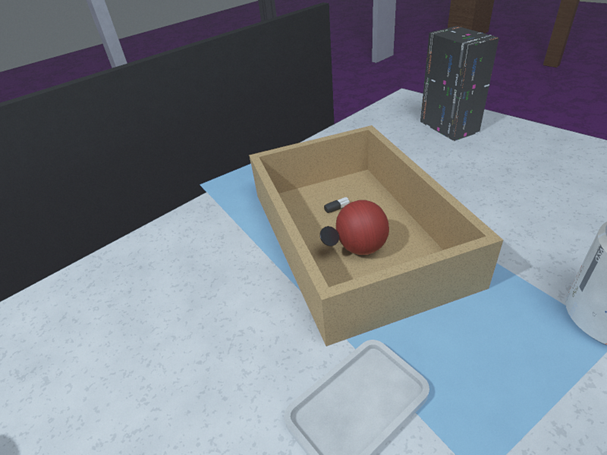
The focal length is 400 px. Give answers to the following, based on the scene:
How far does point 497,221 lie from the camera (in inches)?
21.65

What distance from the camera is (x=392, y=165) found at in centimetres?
58.2

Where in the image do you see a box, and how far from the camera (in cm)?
(457, 80), 66.9 cm

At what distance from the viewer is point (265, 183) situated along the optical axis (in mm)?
537

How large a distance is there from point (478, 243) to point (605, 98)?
2463 millimetres

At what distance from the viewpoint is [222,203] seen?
64.1cm

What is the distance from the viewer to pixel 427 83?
2.419 feet

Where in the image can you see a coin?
[329,236]

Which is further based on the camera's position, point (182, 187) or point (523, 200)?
point (182, 187)

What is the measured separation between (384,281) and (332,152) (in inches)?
11.64

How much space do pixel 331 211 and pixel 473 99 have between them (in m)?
0.33

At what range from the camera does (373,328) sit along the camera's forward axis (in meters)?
0.43

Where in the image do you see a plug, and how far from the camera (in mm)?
[336, 205], 588 mm

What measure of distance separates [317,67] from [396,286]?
794 mm

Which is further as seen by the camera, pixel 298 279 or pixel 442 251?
pixel 298 279

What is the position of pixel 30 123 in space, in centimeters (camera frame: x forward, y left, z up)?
(65.8, 44.4, 16.8)

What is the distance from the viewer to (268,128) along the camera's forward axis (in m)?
1.01

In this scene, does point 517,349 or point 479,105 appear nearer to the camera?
point 517,349

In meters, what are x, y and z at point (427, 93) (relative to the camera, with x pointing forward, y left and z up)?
(0.746, -0.229, 0.247)

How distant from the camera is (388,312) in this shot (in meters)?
0.42
